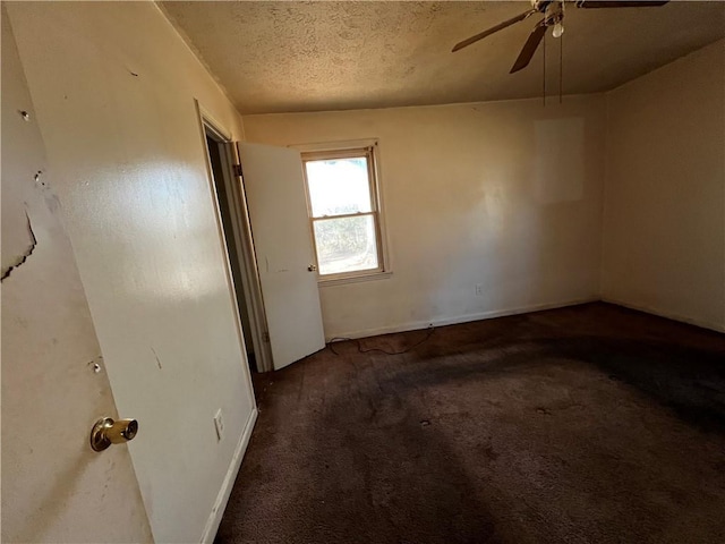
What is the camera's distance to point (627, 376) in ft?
6.98

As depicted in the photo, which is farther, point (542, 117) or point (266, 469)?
point (542, 117)

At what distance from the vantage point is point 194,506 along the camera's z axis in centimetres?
115

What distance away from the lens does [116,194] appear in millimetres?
907

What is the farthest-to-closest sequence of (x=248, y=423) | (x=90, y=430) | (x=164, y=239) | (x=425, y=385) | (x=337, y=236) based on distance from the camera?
(x=337, y=236), (x=425, y=385), (x=248, y=423), (x=164, y=239), (x=90, y=430)

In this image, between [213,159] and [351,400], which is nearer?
[351,400]

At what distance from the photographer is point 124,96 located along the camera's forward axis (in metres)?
1.00

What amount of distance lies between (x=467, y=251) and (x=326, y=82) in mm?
2209

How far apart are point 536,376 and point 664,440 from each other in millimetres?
745

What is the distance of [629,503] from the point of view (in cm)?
125

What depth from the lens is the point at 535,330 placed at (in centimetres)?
308

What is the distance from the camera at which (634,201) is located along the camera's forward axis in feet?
10.5

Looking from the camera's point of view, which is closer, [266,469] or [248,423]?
[266,469]

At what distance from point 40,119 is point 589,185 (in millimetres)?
4460

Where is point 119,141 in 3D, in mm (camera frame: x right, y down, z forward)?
(-784, -422, 951)

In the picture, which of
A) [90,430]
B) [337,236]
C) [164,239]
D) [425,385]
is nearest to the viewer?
[90,430]

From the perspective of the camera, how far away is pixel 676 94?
8.84 feet

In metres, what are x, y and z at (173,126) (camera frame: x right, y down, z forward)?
(-0.87, -0.67, 1.36)

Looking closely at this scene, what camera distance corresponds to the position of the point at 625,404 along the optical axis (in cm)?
185

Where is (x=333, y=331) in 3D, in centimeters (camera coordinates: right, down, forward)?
(-32, 66, 328)

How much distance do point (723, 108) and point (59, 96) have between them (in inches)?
164

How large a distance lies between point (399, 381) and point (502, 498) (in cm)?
110

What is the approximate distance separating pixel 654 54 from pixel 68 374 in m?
4.07
